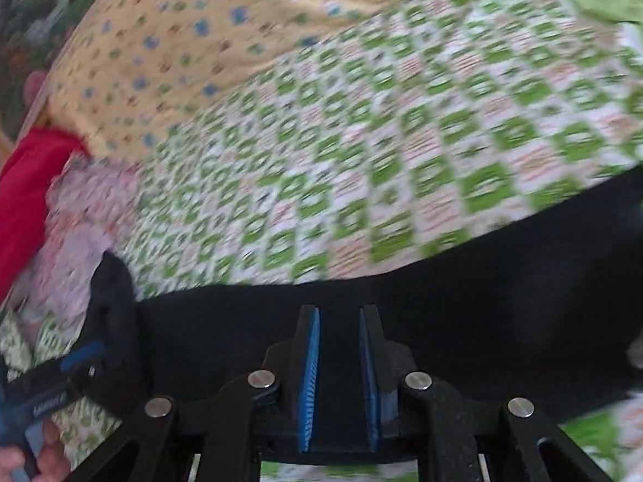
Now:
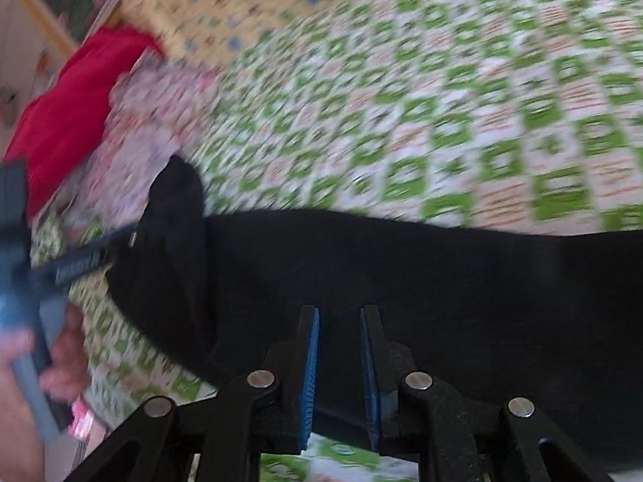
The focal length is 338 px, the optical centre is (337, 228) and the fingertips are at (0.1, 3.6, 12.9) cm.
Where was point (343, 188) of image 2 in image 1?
[236, 264]
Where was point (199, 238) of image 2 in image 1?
[132, 321]
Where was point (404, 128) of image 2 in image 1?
[280, 205]
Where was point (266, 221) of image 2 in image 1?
[178, 301]
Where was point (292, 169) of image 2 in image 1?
[200, 253]
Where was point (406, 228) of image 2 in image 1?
[279, 290]
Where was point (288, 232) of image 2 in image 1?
[198, 306]
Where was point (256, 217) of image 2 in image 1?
[175, 297]
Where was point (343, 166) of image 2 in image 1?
[236, 246]
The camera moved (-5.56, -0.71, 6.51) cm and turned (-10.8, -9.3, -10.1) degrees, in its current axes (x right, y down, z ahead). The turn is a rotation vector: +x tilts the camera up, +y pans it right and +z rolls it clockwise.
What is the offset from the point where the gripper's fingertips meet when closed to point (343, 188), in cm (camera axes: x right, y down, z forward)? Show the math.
Same point in image 1: (236, 264)
Lens distortion: too large to triangulate
Depth ≈ 30.1 cm
Right of the camera = (x − centre x) × depth ÷ focal length = (343 − 337) × 30.1 ÷ 338 = 0.5 cm
Down from the camera = (y − centre y) × depth ÷ focal length = (188 − 228) × 30.1 ÷ 338 = -3.6 cm
From the fingertips = (right, down, depth) − fingertips = (0.5, -3.6, 30.1) − (0.1, 3.6, 12.9) = (0.4, -7.2, 17.2) cm
Between the fingers? no
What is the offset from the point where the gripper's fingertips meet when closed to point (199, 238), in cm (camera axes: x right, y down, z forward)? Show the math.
Same point in image 1: (132, 321)
Lens distortion: too large to triangulate
Depth ≈ 28.6 cm
Right of the camera ≈ -12.3 cm
Down from the camera ≈ 0.9 cm
From the fingertips = (right, down, depth) − fingertips = (-12.3, 0.9, 28.6) − (0.1, 3.6, 12.9) = (-12.4, -2.7, 15.7) cm
Between the fingers? no
